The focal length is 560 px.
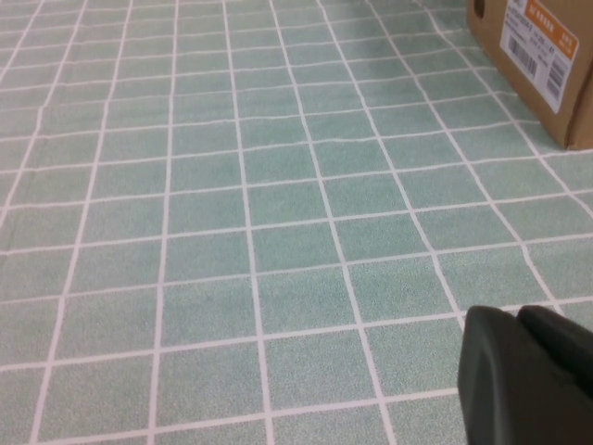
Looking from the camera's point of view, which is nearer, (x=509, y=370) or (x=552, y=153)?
(x=509, y=370)

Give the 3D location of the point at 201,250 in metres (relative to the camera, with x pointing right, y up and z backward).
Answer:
(-0.050, -0.011, -0.308)

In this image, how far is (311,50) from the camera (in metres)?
0.488

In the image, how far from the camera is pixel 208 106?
0.425 m

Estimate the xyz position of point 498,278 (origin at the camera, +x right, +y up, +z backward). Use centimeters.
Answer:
(10.4, -2.4, -28.3)

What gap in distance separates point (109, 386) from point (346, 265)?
129 millimetres

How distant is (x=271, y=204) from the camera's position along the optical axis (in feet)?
1.102

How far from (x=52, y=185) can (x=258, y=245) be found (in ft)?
0.483

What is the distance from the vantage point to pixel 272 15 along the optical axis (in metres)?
0.549

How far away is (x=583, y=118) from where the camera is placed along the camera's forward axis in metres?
0.346

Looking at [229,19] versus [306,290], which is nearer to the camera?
[306,290]

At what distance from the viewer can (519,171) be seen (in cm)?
34.7

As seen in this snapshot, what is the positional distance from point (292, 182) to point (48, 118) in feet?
0.662

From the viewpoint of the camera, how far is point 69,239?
12.57 inches

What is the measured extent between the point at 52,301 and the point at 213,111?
0.194 m

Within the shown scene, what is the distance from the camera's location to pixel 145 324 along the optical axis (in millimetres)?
272

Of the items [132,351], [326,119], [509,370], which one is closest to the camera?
[509,370]

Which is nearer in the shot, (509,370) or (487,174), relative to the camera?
(509,370)

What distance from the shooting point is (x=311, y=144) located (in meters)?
0.382

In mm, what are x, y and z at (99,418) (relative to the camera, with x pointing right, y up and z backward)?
(-80, -78, -235)

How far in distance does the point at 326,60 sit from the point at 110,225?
0.243 meters

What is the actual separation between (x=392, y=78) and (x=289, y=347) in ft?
0.876

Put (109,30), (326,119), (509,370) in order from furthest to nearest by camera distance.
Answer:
1. (109,30)
2. (326,119)
3. (509,370)
